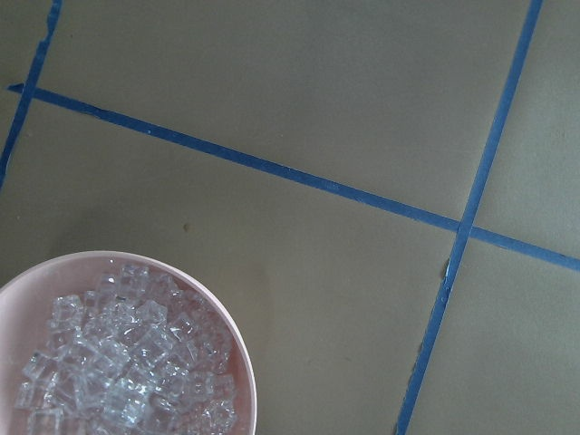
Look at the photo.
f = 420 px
The spot at column 298, row 324 to the spot at column 24, row 99, how far? (Unit: mm) Tell me briefly. Answer: Estimated: 315 millimeters.
How far off is the spot at column 298, row 324 from whoever took this picture? (Unit: mm) Tell me briefly. Answer: Maybe 368 millimeters.
Does the spot at column 22, row 285 appear closer to the camera than the spot at column 341, row 43 in this picture? (yes/no) Answer: Yes.
Checking: how far is the spot at column 164, row 94 from my camera right now? (Unit: mm) Tell me briefly. Answer: Estimated at 371 millimeters.
